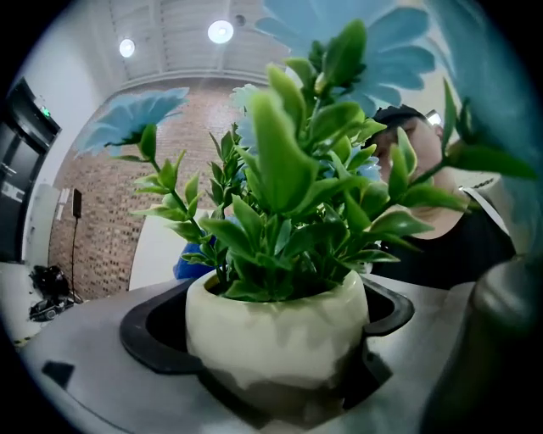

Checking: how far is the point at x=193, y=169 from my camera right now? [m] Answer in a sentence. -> The point at x=193, y=169 lies at roughly 1.58 meters from the camera.
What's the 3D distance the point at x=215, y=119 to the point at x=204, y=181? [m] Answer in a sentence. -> From the point at x=215, y=119 to the point at x=204, y=181 it is 1.34 meters.
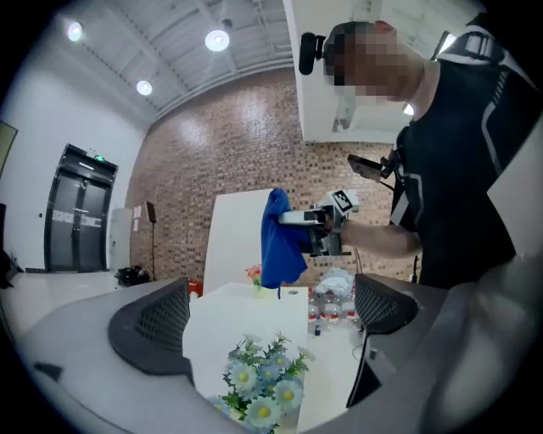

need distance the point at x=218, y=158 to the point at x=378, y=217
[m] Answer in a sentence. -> The Euclidean distance from the point at x=218, y=158 to the point at x=378, y=217 measures 2.69 meters.
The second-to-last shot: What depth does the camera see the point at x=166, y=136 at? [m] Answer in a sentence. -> From where the picture was taken, the point at x=166, y=136 is about 1.58 meters away.
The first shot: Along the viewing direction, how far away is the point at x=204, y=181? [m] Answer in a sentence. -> The estimated depth of the point at x=204, y=181 from the camera is 1.59 meters.
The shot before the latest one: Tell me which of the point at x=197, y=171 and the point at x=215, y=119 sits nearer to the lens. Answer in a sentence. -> From the camera's viewpoint, the closer of the point at x=197, y=171 and the point at x=215, y=119 is the point at x=197, y=171.
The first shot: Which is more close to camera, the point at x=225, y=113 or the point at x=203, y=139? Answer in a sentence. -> When the point at x=225, y=113 and the point at x=203, y=139 are compared by distance to the camera, the closer is the point at x=203, y=139.
